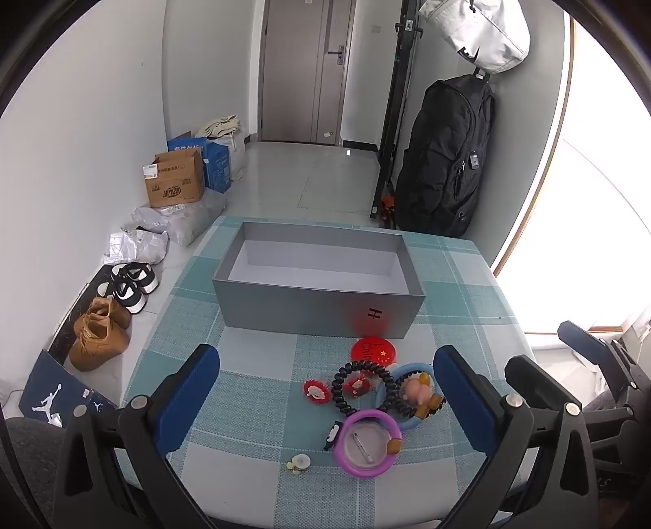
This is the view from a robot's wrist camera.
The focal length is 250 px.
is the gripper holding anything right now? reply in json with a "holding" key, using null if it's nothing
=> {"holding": null}
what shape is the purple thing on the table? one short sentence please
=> it's a round ring.
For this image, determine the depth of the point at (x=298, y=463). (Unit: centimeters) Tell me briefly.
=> Roughly 13.9 cm from the viewpoint.
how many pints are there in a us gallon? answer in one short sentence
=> there are 8 pints in a us gallon.
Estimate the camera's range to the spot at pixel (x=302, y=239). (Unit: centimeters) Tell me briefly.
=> Around 27.5 cm.
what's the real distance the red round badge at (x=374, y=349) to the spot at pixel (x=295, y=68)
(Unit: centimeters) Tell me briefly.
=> 253.7 cm or so.
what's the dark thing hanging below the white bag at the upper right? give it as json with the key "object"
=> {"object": "black backpack"}
